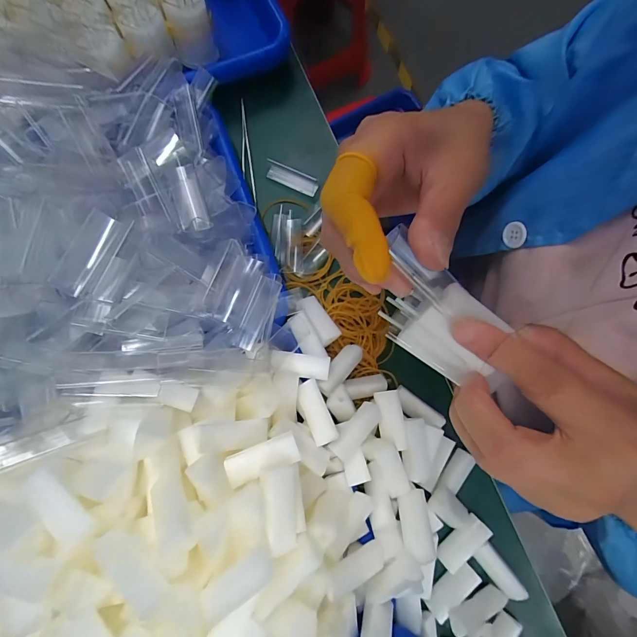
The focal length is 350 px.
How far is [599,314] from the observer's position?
9.21 inches

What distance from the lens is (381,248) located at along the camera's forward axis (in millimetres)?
159

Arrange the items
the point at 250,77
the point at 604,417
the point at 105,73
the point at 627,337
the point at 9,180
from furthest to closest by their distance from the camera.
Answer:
1. the point at 250,77
2. the point at 105,73
3. the point at 9,180
4. the point at 627,337
5. the point at 604,417

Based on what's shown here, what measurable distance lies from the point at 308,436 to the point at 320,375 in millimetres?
45

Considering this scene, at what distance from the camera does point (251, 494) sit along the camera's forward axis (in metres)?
0.201

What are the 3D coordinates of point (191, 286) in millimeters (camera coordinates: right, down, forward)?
(-90, -23, 250)

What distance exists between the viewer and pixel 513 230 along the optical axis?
0.277m

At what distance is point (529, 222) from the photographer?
0.266 metres

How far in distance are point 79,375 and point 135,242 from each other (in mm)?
93

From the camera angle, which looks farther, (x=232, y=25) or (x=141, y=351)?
(x=232, y=25)

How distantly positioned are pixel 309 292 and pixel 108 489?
0.209 metres

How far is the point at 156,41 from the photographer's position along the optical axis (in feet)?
1.067

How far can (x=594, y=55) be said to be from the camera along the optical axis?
0.752ft

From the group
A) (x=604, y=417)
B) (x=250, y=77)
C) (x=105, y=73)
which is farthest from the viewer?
(x=250, y=77)

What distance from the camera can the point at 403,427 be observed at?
0.893ft

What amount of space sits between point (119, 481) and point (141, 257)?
14.2 centimetres

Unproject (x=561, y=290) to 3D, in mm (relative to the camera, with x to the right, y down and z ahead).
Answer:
(171, -20, 248)

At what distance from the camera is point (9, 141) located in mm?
251

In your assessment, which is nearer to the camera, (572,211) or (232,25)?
(572,211)

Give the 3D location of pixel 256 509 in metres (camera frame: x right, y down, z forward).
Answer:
(-0.034, 0.107, 0.197)

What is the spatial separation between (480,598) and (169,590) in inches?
9.21

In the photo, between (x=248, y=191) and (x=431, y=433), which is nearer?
(x=431, y=433)

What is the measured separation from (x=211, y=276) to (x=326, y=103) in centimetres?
127.3
